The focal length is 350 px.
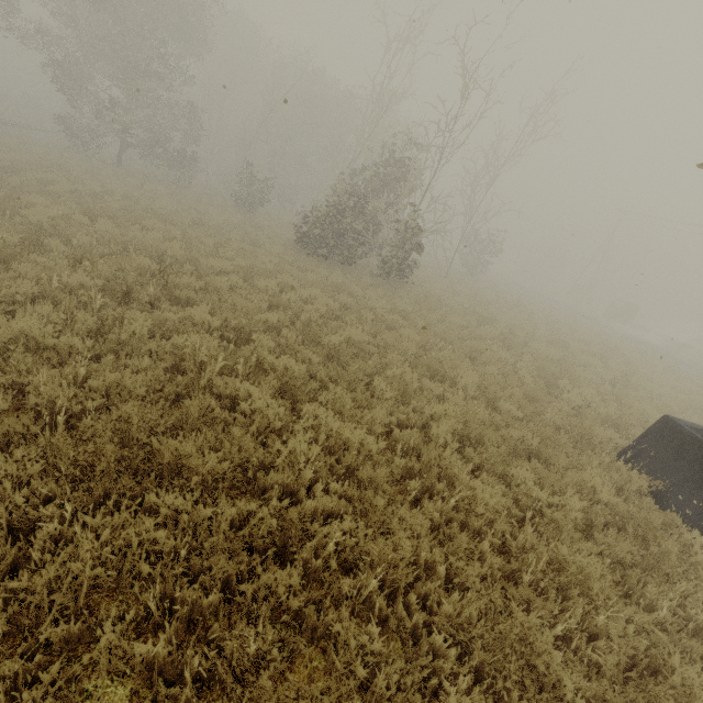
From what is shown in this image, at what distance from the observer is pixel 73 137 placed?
24.6 metres

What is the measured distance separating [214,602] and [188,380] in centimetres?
311

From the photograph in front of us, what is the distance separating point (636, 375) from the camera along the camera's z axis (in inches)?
580

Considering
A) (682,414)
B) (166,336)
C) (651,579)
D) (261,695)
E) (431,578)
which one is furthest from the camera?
(682,414)

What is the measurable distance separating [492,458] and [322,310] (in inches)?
222

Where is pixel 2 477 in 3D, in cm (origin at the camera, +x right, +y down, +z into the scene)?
(-310, 112, 312)

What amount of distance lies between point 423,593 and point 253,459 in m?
2.26

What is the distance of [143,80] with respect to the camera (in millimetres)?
20547

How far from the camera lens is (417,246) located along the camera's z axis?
15453mm

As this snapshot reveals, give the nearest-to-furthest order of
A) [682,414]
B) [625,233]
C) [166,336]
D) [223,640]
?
[223,640]
[166,336]
[682,414]
[625,233]

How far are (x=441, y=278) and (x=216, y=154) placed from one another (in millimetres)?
21617

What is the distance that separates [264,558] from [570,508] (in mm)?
4000

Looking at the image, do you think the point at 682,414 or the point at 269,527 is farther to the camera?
the point at 682,414

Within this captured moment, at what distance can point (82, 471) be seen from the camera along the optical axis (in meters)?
3.43

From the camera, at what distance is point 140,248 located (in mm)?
9375

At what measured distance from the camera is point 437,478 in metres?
4.90

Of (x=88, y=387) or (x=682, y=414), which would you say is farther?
(x=682, y=414)

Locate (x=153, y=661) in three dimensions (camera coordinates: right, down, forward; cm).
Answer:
(-135, 211, 239)

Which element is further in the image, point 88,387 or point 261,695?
point 88,387

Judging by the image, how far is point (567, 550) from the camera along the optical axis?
12.8 ft

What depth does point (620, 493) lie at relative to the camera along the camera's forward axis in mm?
5742

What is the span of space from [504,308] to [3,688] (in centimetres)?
2194

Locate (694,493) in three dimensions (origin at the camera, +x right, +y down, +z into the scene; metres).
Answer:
(5.58, 2.31, 5.71)
